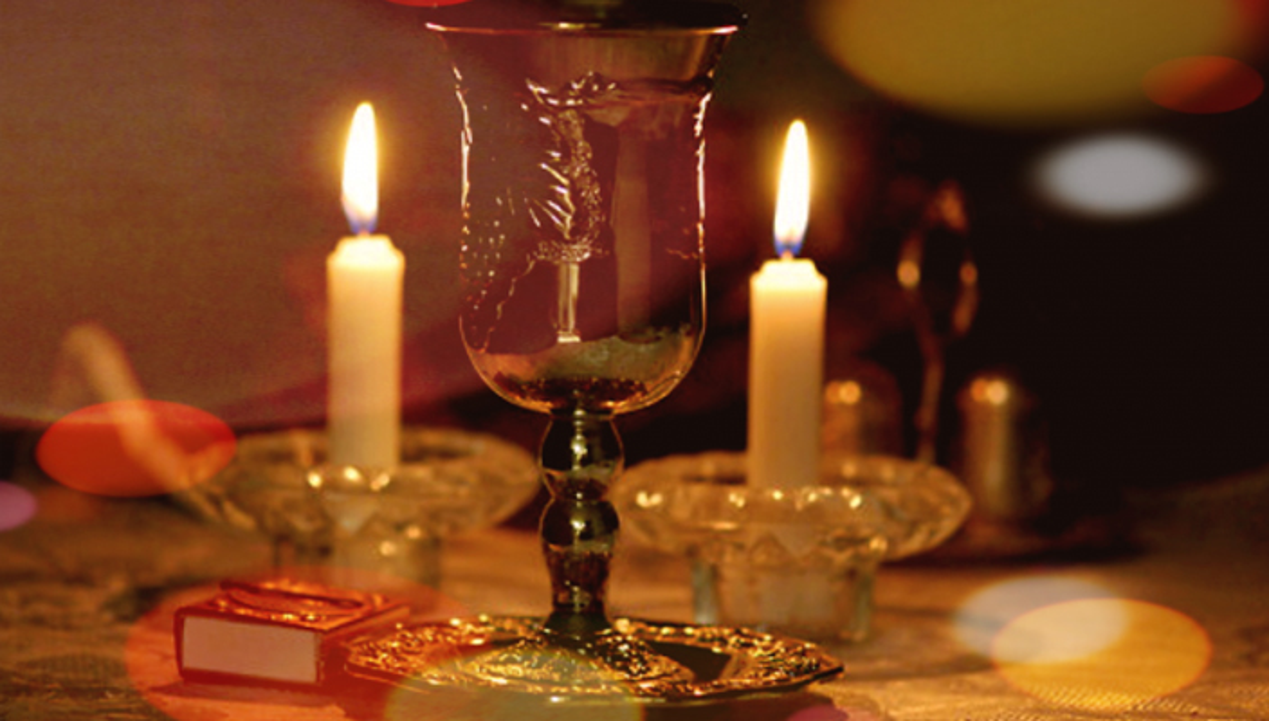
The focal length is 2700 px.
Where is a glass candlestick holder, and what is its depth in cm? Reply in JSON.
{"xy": [365, 500], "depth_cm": 72.7}
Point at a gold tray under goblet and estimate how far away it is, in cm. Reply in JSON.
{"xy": [586, 678], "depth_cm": 60.5}
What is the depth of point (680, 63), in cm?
61.6
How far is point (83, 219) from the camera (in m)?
1.009
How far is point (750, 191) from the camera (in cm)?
97.6
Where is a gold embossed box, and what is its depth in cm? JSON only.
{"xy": [274, 631], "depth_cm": 64.3}
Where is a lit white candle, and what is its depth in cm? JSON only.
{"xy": [788, 341], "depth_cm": 72.4}
